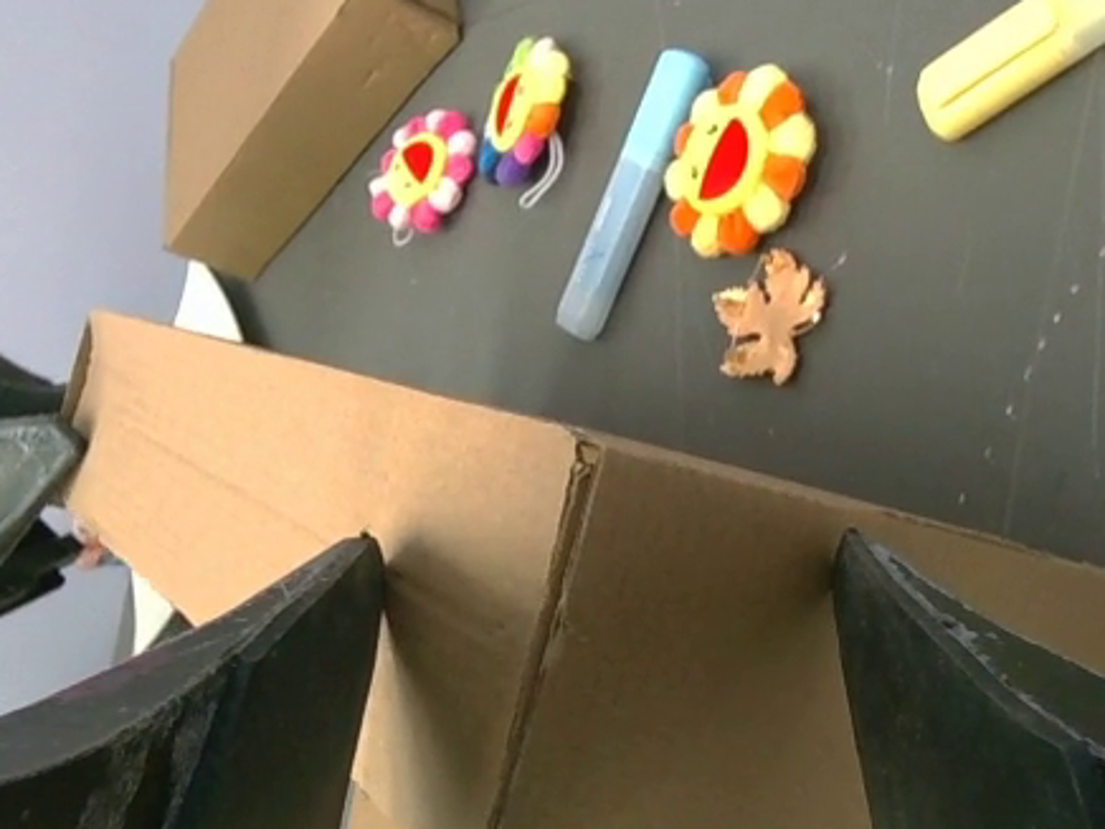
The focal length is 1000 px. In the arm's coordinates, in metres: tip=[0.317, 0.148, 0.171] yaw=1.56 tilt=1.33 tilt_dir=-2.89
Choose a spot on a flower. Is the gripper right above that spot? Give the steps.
Flower: at (746, 143)
Going straight down, the gripper lands at: (611, 559)
Gap right in the picture ~ -0.072 m, after correcting for the viewing angle (in raw pixels, the point is right of the landing spot)
Gap up in the picture ~ 0.173 m
Picture right, in the arm's axes = (cos(yaw), sin(yaw)) = (cos(1.56), sin(1.56)) = (0.011, 1.000)
Picture up, in the arm's axes = (-sin(yaw), cos(yaw)) = (-1.000, 0.011)
Move = gap right * picture right + gap up * picture up = -0.072 * (0.011, 1.000) + 0.173 * (-1.000, 0.011) = (-0.174, -0.070) m
Goal = tip + move = (0.317, 0.148) + (-0.174, -0.070) = (0.143, 0.078) m
Length of the move = sqrt((-0.174)**2 + (-0.070)**2) = 0.188 m
Lined up (within 0.02 m)? 0.188 >= 0.02, so no
